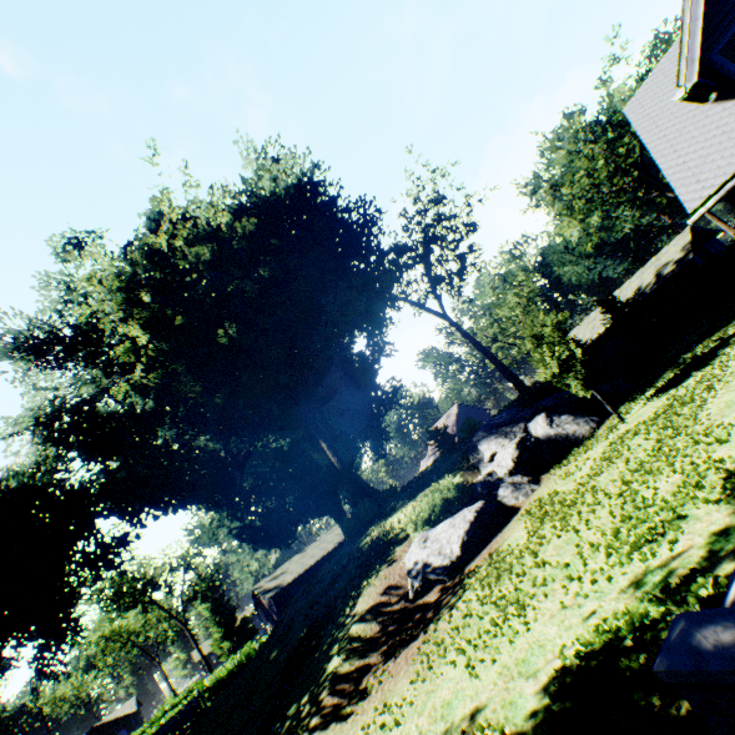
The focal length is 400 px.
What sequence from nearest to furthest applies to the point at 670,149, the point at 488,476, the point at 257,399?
the point at 670,149 → the point at 488,476 → the point at 257,399

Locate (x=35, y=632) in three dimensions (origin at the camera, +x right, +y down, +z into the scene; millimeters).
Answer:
(-26223, 20841, 32002)

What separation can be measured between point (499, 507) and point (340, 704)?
802cm

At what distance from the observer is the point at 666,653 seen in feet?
7.22

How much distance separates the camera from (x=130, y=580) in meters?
50.0

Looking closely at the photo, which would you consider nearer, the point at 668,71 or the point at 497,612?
the point at 497,612

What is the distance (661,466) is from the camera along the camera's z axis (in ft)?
26.4

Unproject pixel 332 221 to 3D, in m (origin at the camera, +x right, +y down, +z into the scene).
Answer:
(-2.63, -10.98, 29.85)

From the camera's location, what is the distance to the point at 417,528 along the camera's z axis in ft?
49.1

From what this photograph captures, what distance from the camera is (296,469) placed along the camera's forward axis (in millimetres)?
44944

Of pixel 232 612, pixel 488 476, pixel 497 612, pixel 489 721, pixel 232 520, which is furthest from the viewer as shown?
pixel 232 612

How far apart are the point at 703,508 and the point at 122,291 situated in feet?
103

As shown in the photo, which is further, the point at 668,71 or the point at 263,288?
the point at 263,288

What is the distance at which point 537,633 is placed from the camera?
230 inches

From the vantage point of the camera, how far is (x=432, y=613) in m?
10.4

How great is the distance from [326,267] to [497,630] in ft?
88.1

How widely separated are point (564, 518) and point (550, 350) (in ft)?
23.4

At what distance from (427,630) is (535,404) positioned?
1376 cm

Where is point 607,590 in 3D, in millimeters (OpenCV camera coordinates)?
(3290, 3062, 5483)

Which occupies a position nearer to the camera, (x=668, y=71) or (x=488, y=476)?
(x=668, y=71)

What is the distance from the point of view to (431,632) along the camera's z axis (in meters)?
9.17

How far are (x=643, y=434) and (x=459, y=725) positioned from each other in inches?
358

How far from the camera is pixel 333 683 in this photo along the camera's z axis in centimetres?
996
